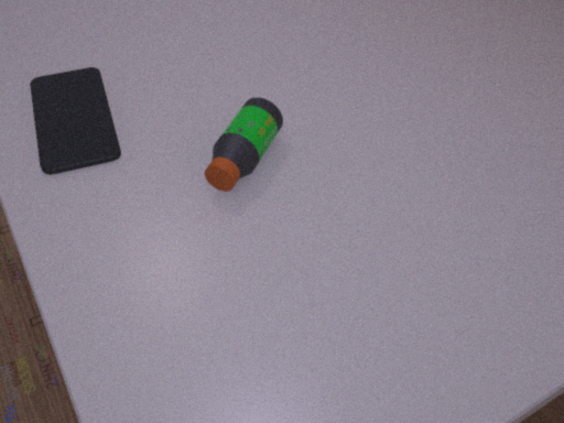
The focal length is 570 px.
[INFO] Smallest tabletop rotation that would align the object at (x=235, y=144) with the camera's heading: 21°
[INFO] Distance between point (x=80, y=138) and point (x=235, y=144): 6.6 inches
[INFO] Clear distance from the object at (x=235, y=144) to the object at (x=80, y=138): 3.8 inches
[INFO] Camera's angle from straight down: 41°
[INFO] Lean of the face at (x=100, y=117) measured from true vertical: 90°
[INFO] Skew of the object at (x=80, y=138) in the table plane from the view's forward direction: 21°
